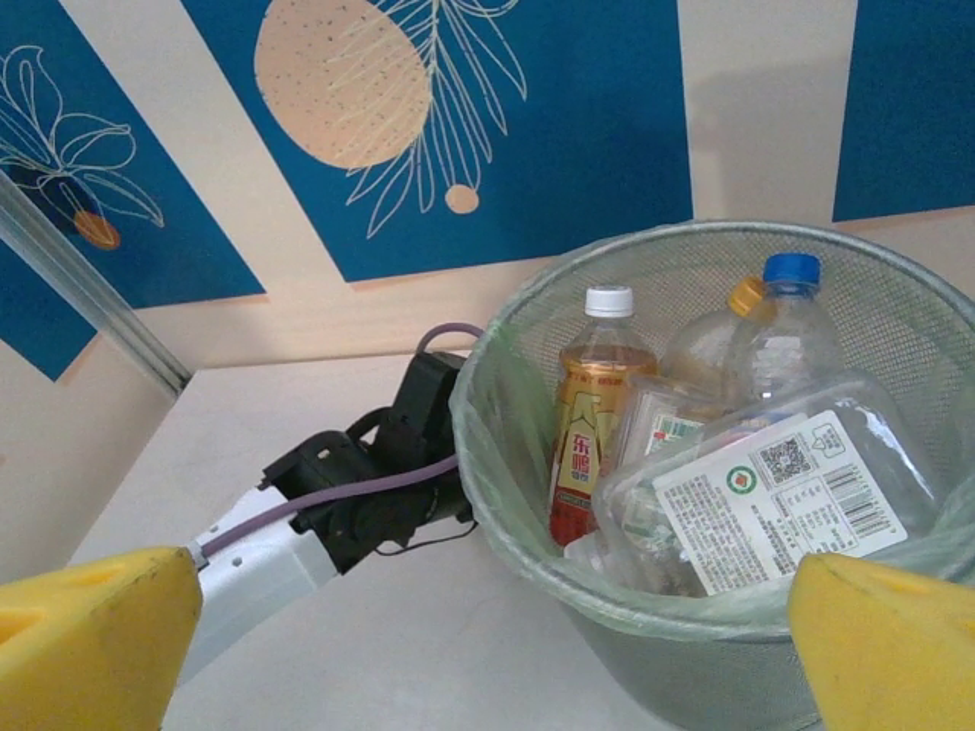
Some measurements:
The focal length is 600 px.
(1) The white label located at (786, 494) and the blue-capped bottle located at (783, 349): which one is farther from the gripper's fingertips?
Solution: The blue-capped bottle.
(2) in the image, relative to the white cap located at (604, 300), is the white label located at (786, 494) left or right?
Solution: Right.
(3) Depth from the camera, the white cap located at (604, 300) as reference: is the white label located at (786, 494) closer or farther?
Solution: Closer.
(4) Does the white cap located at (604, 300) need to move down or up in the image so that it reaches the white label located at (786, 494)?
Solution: Down.
